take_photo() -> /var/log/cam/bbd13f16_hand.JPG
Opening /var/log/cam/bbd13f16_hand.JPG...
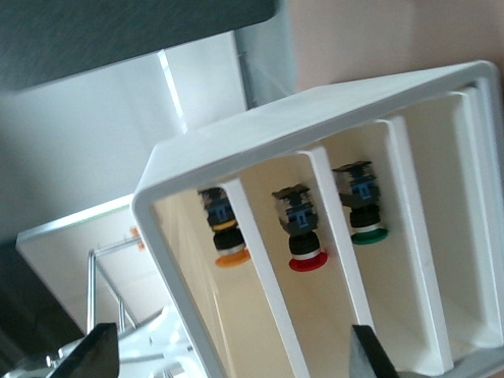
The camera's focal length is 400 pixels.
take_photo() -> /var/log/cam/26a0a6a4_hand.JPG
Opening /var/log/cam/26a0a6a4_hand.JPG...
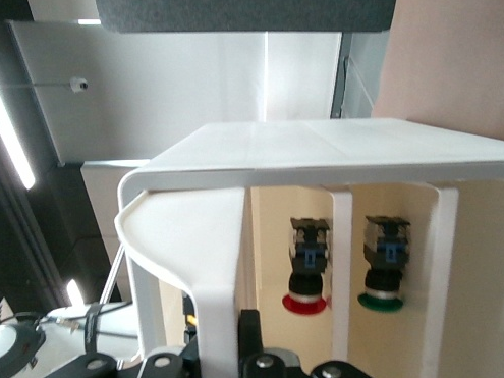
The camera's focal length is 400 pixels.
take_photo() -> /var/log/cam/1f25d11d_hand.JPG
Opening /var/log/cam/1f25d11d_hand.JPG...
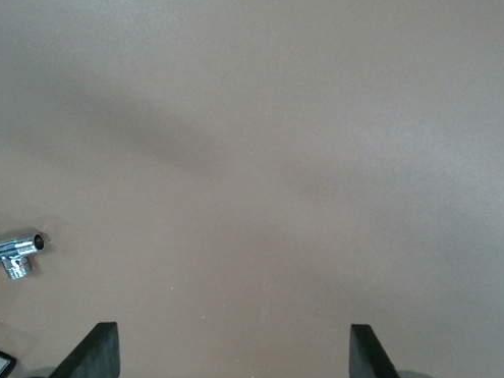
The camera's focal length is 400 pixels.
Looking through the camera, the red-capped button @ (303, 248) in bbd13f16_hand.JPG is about 371 millimeters away.
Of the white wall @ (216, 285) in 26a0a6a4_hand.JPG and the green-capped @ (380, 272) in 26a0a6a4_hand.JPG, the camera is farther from the green-capped.
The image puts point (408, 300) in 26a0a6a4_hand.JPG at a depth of 320 millimeters.
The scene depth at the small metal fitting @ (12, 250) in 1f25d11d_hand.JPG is 351 millimeters.
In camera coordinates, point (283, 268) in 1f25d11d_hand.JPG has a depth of 370 millimeters.
